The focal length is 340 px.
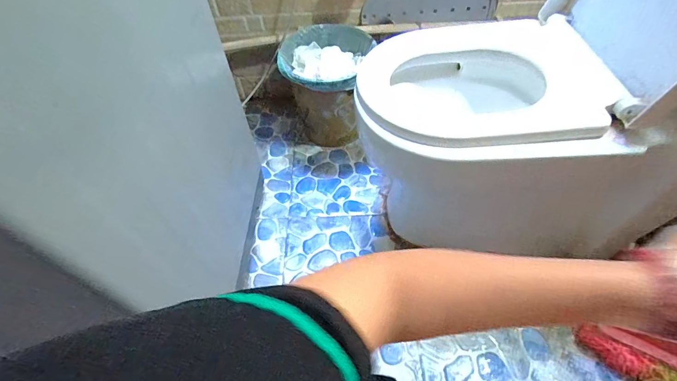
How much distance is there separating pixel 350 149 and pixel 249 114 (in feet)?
1.259

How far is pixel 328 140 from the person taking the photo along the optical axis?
1034 millimetres

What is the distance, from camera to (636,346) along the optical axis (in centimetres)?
61.9

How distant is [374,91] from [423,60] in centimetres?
12.7

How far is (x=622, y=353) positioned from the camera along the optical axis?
644mm

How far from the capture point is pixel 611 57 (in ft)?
1.906

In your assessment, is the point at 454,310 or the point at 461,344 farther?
the point at 461,344

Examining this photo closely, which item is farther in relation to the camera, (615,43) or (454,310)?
(615,43)

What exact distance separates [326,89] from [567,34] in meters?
0.513

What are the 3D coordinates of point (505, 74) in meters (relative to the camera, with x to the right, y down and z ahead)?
(0.349, -0.241, 0.714)

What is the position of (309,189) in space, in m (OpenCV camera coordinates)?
(-0.084, -0.003, 0.978)

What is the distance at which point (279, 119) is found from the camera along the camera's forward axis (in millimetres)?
1173

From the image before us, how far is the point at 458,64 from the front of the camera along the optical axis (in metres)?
0.759

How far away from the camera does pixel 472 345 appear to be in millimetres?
712

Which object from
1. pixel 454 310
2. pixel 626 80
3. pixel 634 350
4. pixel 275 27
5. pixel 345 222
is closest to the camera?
pixel 454 310

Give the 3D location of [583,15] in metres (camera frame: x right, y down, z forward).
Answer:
(0.458, -0.327, 0.640)

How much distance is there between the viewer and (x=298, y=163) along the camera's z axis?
41.07 inches

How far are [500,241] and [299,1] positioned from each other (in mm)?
810

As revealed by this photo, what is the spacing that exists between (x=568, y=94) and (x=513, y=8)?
1.948 ft

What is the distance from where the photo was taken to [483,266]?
306mm

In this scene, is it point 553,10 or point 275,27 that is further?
point 275,27

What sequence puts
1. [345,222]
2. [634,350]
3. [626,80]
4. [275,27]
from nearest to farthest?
1. [626,80]
2. [634,350]
3. [345,222]
4. [275,27]

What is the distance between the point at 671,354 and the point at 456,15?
0.922m
